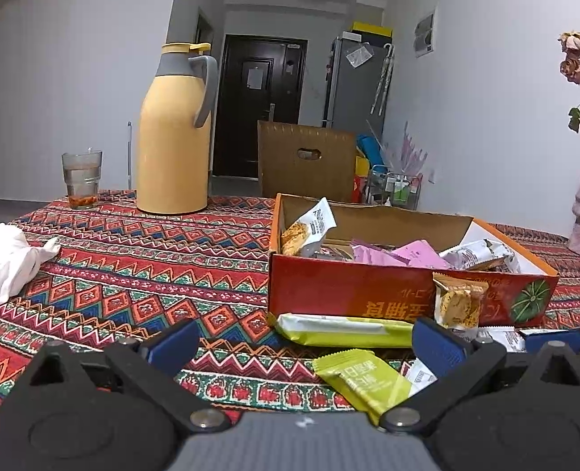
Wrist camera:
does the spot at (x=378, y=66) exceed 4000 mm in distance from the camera Nope
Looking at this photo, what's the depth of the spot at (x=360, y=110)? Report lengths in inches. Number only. 115.6
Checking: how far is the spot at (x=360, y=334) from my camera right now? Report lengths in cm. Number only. 25.1
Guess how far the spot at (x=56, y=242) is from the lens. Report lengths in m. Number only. 0.380
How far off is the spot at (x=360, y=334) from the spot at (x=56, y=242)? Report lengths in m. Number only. 0.408
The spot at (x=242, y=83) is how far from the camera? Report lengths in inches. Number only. 174.1
